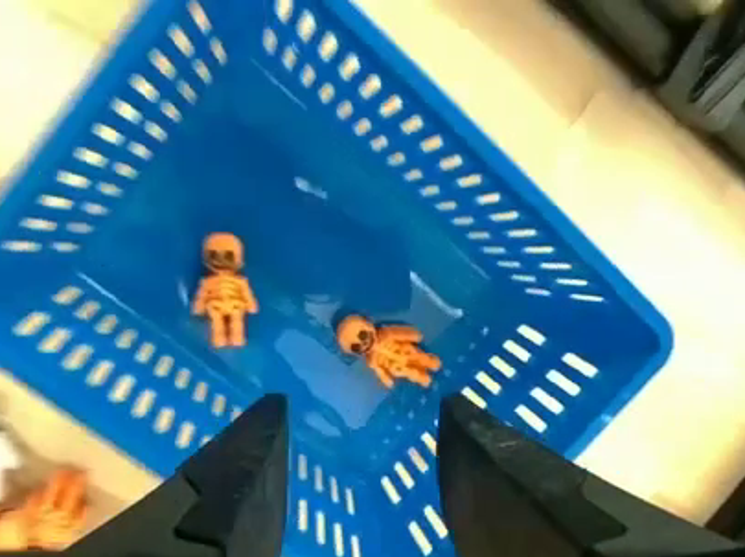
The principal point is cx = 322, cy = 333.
Operator: Relative to the point where the closed fingertips meet, find the position of the tiny orange plastic Halloween trinket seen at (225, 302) along the camera axes x right, y down, z forward. Give the answer in centimetres.
Robot: (-3.9, -2.7, 7.7)
Operator: Could you work out the 3D offset from the gripper's fingertips to the orange skeleton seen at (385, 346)? Three numbers please, in centimetres, along the camera axes: x right, y down, z forward.
Robot: (1.2, -1.3, 9.1)
